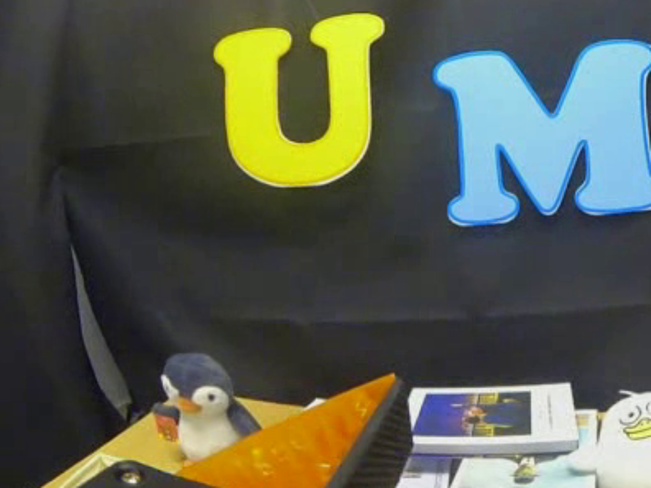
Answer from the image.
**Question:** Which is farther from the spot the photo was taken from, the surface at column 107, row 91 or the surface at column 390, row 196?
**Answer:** surface at column 107, row 91

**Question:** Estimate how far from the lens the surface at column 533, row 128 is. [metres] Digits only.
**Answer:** 0.798

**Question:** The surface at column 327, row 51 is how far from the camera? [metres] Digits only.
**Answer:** 0.928

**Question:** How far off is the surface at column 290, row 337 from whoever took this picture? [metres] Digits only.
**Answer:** 1.072

